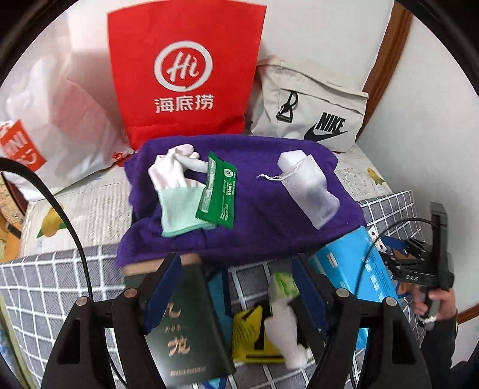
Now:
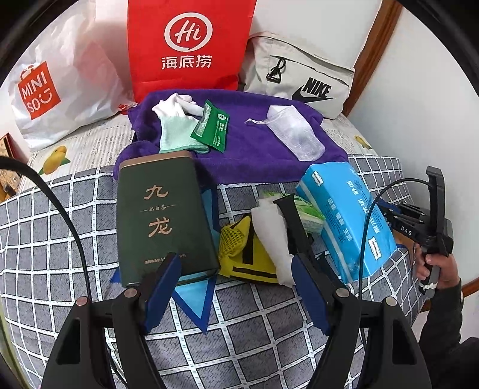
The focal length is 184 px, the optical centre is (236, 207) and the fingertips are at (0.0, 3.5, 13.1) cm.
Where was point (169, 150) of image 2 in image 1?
[173, 232]
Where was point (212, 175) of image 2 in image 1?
[221, 260]
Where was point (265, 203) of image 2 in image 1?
[278, 310]
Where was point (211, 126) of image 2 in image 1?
[218, 191]
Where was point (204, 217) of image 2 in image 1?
[217, 328]
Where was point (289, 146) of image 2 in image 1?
[304, 208]
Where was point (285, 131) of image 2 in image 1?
[300, 190]
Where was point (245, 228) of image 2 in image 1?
[257, 323]
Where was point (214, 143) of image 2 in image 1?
[221, 218]
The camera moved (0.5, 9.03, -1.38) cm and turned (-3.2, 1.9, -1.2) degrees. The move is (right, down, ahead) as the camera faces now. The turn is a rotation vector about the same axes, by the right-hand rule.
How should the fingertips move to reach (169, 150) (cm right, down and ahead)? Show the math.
Same point in image 1: (173, 232)
Lens distortion: too large to triangulate
Depth by eye ≈ 21.9 cm
Right of the camera ≈ -8.6 cm
Down from the camera ≈ -7.4 cm
Offset = (right, down, depth) − fingertips = (-8.6, -7.4, 21.9) − (0.0, 3.5, 13.1) = (-8.6, -10.9, 8.8) cm
Would closing now pinch that exact spot? no
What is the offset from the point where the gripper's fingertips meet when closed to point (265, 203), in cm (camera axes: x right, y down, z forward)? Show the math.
Same point in image 1: (278, 310)
Lens distortion: too large to triangulate
Depth by eye ≈ 16.9 cm
Right of the camera = (x − centre x) × depth ÷ focal length = (265 − 236) × 16.9 ÷ 184 = 2.7 cm
Down from the camera = (y − centre y) × depth ÷ focal length = (203 − 207) × 16.9 ÷ 184 = -0.4 cm
Offset = (right, down, depth) − fingertips = (2.7, -0.4, 16.9) − (0.0, 3.5, 13.1) = (2.7, -3.9, 3.8) cm
Would closing now pinch that exact spot? no
